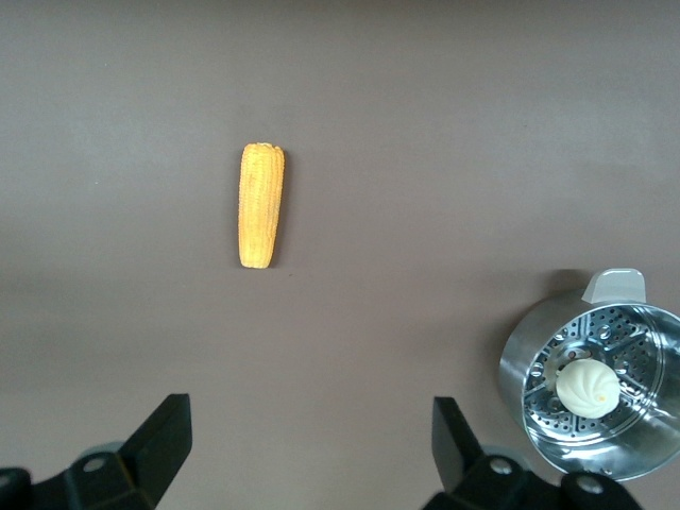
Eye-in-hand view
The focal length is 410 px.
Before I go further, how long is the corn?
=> Somewhere around 15.1 cm.
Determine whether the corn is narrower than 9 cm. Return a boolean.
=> True
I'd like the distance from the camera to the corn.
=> Roughly 49.6 cm.
